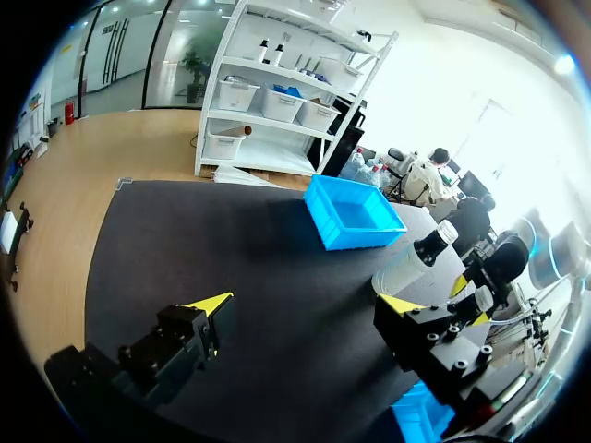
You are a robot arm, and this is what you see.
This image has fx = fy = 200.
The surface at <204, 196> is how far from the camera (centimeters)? approximately 35.8 centimeters
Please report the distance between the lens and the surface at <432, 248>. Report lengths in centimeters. approximately 28.2 centimeters
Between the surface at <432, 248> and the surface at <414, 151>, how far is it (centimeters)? approximately 288.9 centimeters
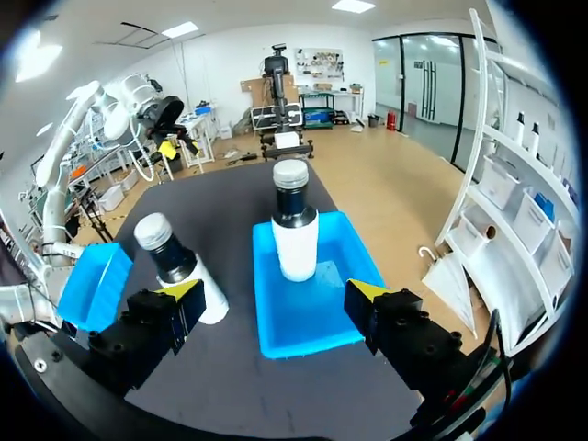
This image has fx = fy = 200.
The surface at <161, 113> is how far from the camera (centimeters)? approximately 34.4 centimeters
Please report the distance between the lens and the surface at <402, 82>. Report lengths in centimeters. approximately 267.8 centimeters
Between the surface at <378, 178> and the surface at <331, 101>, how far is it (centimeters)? approximately 255.7 centimeters
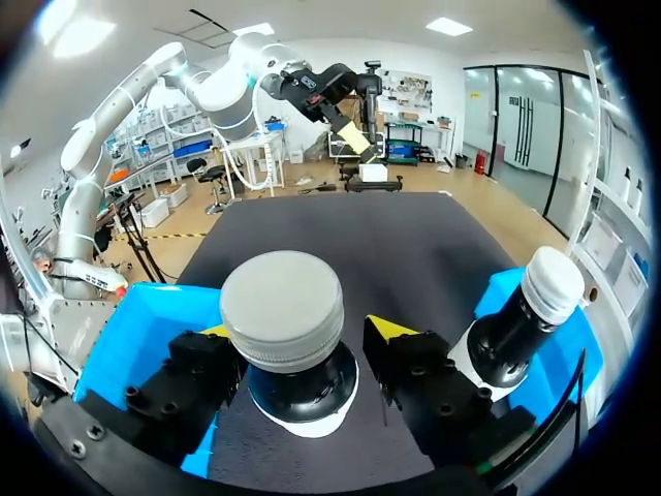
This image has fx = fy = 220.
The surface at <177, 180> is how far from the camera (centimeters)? approximately 365.0 centimeters
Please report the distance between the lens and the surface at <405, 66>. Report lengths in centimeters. approximately 291.2 centimeters
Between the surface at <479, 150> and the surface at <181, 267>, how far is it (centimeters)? approximately 507.3 centimeters
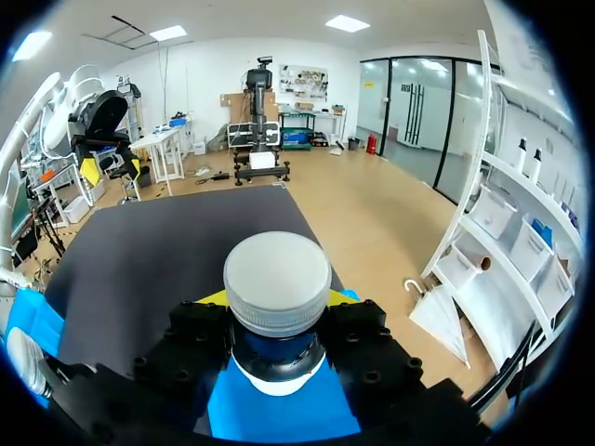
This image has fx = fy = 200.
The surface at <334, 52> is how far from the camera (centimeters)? approximately 311.7 centimeters
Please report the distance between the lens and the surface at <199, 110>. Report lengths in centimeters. approximately 319.0 centimeters
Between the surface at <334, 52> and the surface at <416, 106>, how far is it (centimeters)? approximately 218.3 centimeters
